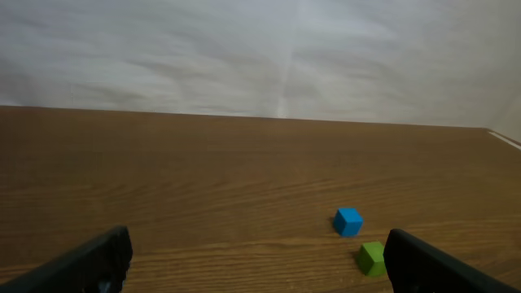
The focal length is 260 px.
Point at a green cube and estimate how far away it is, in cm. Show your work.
Position in the image: (369, 259)
Opposite edges: (369, 243), (372, 276)
Size in the image = √((372 - 369)² + (276 - 243)²) = 33 px
Physical size ≈ 3.7 cm
Depth = focal length · physical size / size in the image = 260 · 3.7 / 33 = 29.2 cm
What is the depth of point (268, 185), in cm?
43.3
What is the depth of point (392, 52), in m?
0.67
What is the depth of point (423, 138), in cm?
72.8
